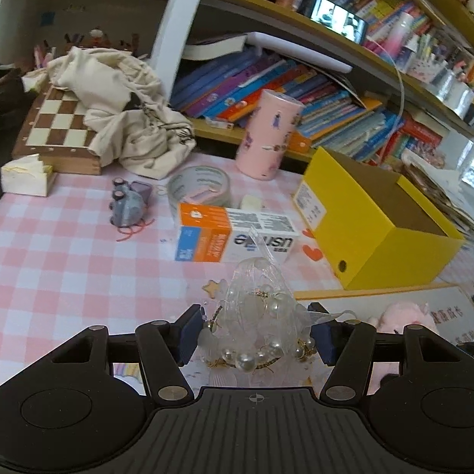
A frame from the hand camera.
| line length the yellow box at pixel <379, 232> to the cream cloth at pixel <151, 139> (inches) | 14.2 |
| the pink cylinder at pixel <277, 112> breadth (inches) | 3.3 |
